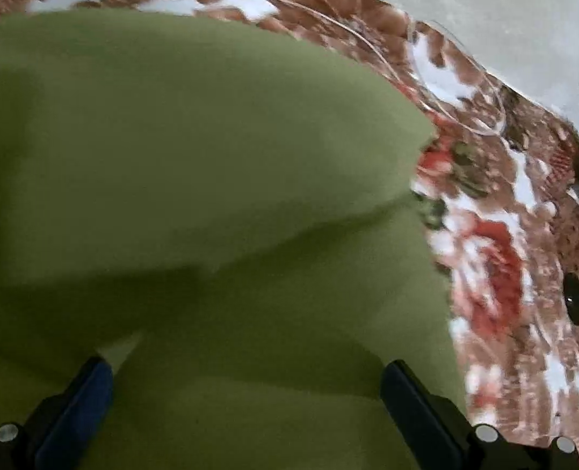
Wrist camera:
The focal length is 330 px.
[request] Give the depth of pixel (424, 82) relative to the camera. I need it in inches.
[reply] 14.8 inches
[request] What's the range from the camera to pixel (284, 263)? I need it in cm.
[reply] 14.0 centimetres
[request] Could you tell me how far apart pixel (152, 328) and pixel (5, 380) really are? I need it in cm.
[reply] 6.1 centimetres
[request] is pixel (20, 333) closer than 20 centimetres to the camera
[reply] yep
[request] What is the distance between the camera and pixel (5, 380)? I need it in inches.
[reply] 2.9 inches
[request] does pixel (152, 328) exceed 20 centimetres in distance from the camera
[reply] nope
